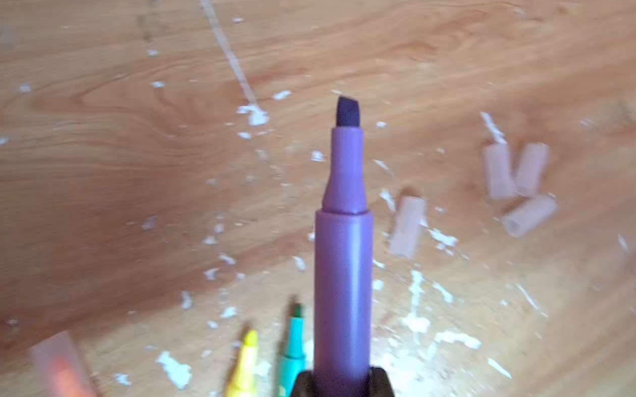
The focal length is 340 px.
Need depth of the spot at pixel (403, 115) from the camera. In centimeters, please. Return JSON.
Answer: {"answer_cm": 23.3}
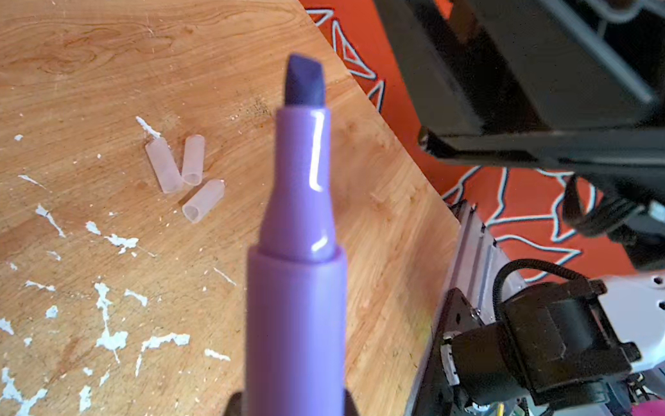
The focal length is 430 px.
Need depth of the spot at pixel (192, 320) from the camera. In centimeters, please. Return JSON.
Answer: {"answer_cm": 27.0}
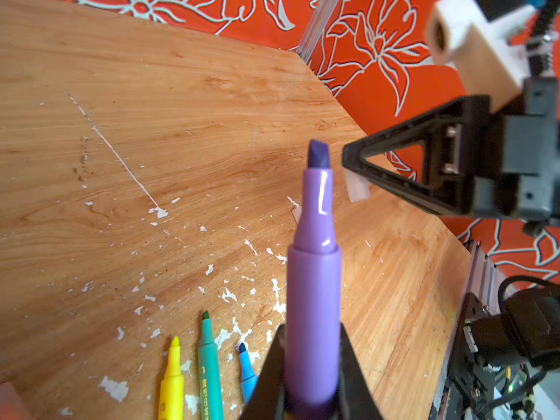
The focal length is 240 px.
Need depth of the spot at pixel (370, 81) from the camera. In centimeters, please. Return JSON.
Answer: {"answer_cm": 64.8}
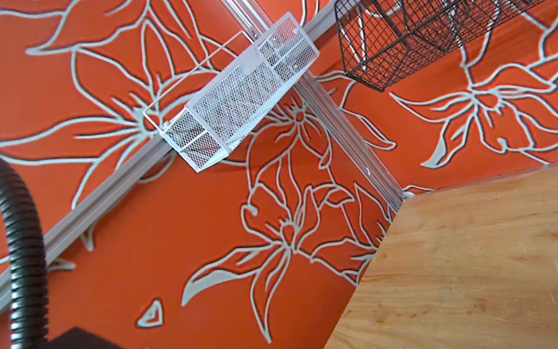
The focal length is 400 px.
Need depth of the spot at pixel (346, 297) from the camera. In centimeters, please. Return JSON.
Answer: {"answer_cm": 80.4}
